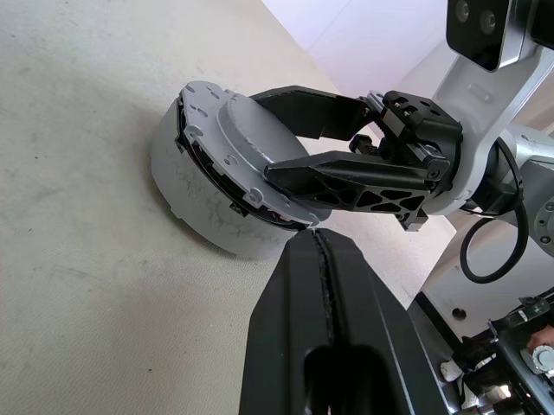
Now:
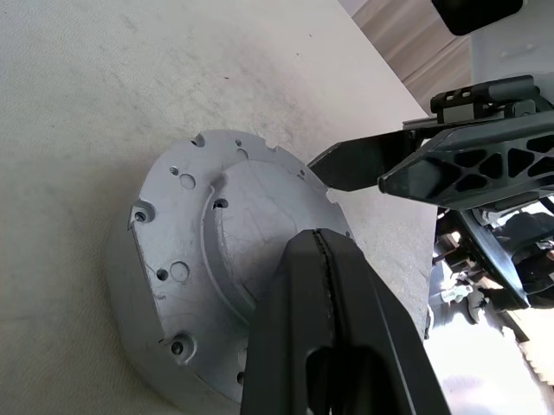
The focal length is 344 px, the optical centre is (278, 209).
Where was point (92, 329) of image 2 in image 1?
[122, 177]
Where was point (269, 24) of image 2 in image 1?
hidden
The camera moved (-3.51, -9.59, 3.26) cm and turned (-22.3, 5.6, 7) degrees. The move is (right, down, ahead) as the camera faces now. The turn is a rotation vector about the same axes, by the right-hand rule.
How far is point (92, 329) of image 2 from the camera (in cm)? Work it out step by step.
In image 1: (122, 177)
Lens distortion: small
Without the rotation = (122, 177) rotated by (22.3, -5.6, -7) degrees = (46, 50)
Shift in y = 50 - 329 = -279 px
Pixels from centre = 50 - 209 = -159 px
Depth = (focal length * move down - pixels from centre * move ahead) / shift = (344 * (-9.59) - (-159) * 3.26) / (-279) = (-3298.96 - (-518.34)) / (-279) = -2780.62 / (-279) = 10.0 cm
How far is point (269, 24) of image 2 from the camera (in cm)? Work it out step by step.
In image 1: hidden, so can't triangulate
Estimated depth: about 31.0 cm
